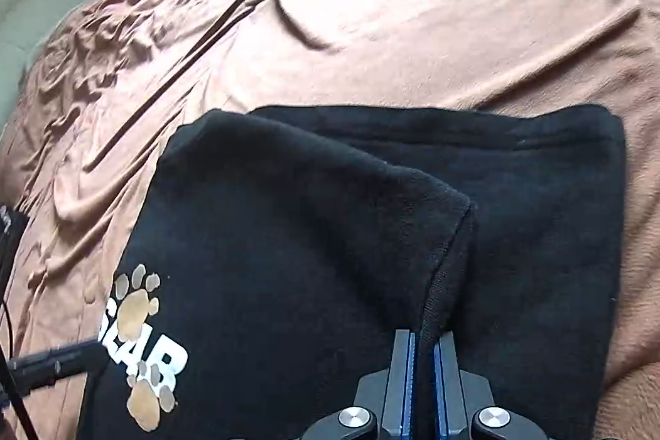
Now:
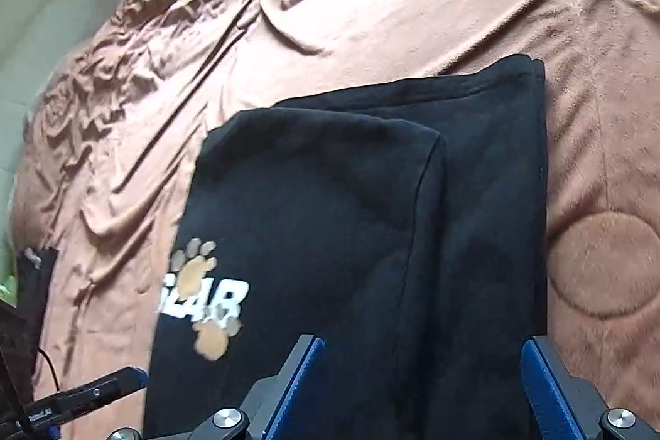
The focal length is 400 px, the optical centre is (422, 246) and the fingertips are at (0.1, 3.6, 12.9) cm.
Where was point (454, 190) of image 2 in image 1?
[481, 295]
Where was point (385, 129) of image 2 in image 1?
[392, 181]
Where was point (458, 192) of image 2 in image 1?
[488, 300]
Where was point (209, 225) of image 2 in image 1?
[159, 251]
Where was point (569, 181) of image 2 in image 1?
[639, 308]
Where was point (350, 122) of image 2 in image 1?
[345, 161]
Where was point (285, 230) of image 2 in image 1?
[249, 288]
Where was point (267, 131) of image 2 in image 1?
[241, 146]
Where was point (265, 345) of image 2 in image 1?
[202, 439]
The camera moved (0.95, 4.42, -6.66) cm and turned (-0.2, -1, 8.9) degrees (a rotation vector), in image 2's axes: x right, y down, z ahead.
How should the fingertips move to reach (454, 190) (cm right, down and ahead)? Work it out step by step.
Match in image 1: (481, 295)
Lens distortion: small
Corrected for the turn = (481, 295) rotated by (0.2, 1, -8.9) degrees = (495, 283)
Shift in y = 283 - 190 = 93 px
Pixels from centre = 283 - 246 = 37 px
Depth = (focal length * move down - pixels from centre * move ahead) / shift = (400 * 4.42 - 37 * (-6.66)) / 93 = (1768 - (-246.42)) / 93 = 2014.42 / 93 = 21.7 cm
Right of the camera = (x - centre x) * depth / focal length = (454 - 422) * 21.7 / 400 = 1.7 cm
Down from the camera = (y - centre y) * depth / focal length = (190 - 246) * 21.7 / 400 = -3.0 cm
Offset = (right, down, depth) - fingertips = (1.7, -3.0, 21.7) - (0.1, 3.6, 12.9) = (1.6, -6.6, 8.8) cm
Is that point where the fingertips would close? no
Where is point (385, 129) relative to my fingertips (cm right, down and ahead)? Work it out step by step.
Match in image 1: (392, 181)
Lens distortion: small
Corrected for the turn = (392, 181) rotated by (0.2, 1, -8.9) degrees = (389, 185)
Shift in y = 185 - 129 = 56 px
Pixels from centre = 185 - 246 = -61 px
Depth = (focal length * move down - pixels from centre * move ahead) / shift = (400 * 4.42 - (-61) * (-6.66)) / 56 = (1768 - 406.26) / 56 = 1361.74 / 56 = 24.3 cm
Right of the camera: about -2.4 cm
Down from the camera: about -7.3 cm
Offset = (right, down, depth) - fingertips = (-2.4, -7.3, 24.3) - (0.1, 3.6, 12.9) = (-2.5, -10.9, 11.4) cm
Is that point where the fingertips would close? no
